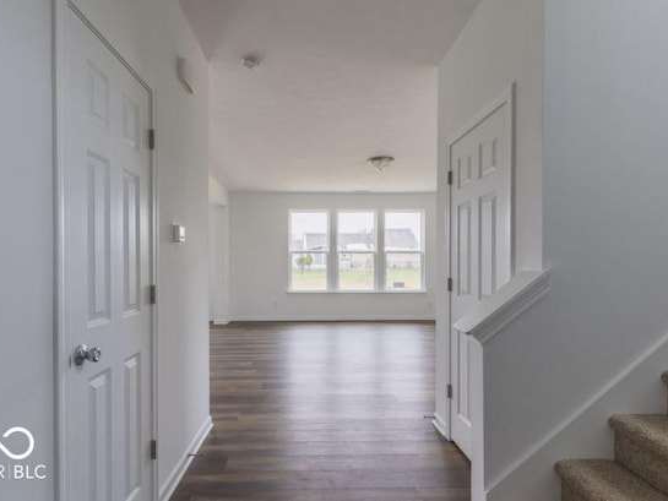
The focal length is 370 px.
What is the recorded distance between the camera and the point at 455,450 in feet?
8.08

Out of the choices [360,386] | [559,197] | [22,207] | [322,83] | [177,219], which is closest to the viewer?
[22,207]

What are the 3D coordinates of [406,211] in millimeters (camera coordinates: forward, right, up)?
(7730, 1459, 801)

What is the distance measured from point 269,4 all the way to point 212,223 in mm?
5402

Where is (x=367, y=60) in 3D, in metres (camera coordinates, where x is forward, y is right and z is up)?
(2.62, 0.22, 1.32)

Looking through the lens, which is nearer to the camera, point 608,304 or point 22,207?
point 22,207

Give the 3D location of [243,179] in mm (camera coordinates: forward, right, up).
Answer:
(6232, -1536, 1196)

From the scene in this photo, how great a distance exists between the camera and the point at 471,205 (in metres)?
2.34

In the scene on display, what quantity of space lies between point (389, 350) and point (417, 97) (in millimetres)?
3314

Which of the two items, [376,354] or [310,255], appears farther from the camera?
[310,255]

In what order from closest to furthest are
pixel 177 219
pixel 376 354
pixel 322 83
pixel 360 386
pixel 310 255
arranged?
pixel 177 219 < pixel 322 83 < pixel 360 386 < pixel 376 354 < pixel 310 255

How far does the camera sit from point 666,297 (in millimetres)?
1652

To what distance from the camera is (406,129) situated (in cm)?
395

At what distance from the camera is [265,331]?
6.43 metres

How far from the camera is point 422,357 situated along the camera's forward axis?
487 cm

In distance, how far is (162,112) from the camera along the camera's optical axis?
74.3 inches

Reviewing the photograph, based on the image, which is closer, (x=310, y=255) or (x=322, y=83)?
(x=322, y=83)

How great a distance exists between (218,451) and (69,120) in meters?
2.12

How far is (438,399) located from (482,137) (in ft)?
6.17

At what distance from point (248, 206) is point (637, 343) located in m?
6.61

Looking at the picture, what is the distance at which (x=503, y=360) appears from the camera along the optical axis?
1.57 meters

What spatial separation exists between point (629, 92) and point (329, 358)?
13.0ft

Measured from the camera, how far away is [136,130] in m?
1.62
